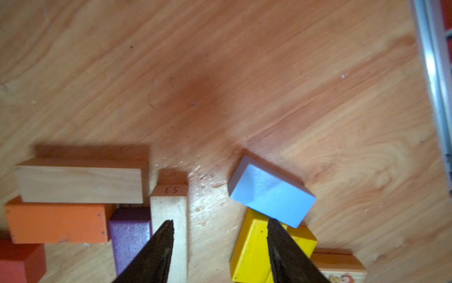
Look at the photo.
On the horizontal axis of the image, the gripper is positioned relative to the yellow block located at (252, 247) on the left.
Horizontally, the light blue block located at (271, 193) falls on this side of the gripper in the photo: right
